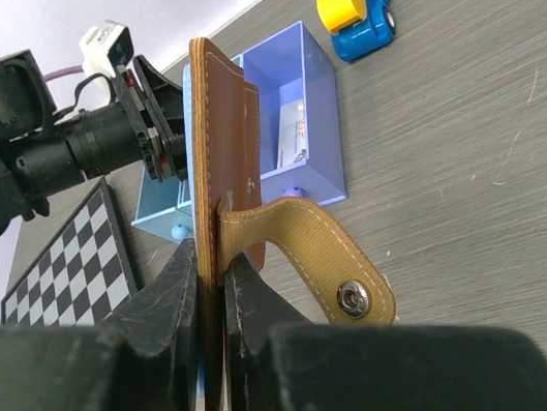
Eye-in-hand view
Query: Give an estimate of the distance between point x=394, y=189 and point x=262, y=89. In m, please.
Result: 0.19
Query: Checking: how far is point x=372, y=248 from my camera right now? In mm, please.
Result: 389
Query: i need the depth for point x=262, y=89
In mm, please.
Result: 495
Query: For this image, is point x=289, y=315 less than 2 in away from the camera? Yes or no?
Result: no
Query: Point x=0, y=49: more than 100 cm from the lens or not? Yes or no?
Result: no
